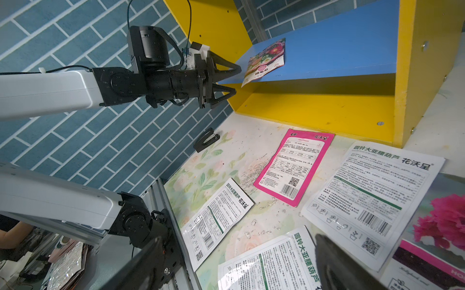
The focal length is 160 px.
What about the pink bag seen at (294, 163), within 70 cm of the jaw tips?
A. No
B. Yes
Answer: B. Yes
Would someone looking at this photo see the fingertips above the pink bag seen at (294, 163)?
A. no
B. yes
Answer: A. no
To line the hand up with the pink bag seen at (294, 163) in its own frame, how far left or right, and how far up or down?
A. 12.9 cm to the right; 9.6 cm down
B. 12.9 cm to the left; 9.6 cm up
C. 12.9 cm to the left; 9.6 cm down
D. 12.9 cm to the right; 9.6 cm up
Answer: A. 12.9 cm to the right; 9.6 cm down
